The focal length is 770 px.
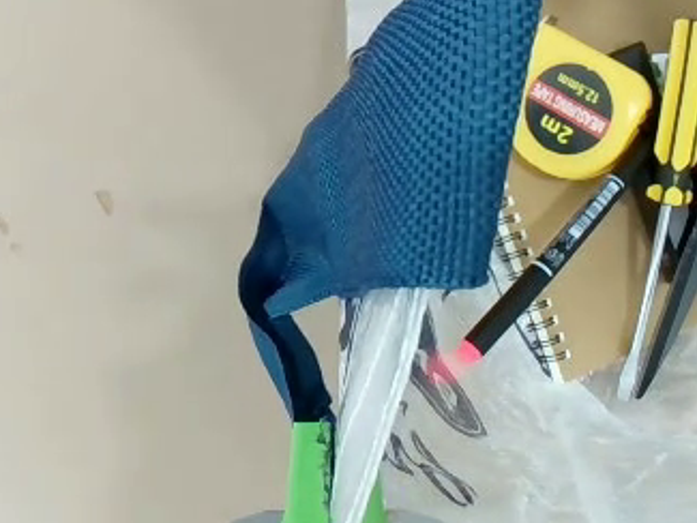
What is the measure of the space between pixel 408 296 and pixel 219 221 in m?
0.279

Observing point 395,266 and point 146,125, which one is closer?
point 395,266

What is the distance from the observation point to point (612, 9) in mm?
317

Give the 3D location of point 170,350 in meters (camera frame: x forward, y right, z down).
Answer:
(0.378, -0.089, 0.044)

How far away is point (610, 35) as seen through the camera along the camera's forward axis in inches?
12.49

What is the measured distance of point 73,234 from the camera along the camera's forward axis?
0.376 metres

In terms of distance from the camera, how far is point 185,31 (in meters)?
0.369

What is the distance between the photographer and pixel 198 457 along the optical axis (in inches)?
14.98

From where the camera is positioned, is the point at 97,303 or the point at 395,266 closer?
the point at 395,266

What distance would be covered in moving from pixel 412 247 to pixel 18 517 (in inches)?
14.67

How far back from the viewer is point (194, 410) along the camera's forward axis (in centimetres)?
37.9

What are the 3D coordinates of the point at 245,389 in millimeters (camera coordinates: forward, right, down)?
(377, -51, 63)

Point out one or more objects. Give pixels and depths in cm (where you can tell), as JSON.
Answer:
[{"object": "red-tipped black pen", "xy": [547, 269]}, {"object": "navy strap", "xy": [402, 123], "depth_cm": 9.9}]

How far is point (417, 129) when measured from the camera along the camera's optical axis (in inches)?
3.81

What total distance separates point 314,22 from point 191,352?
0.174 m

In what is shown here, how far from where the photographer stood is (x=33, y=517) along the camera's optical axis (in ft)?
1.264
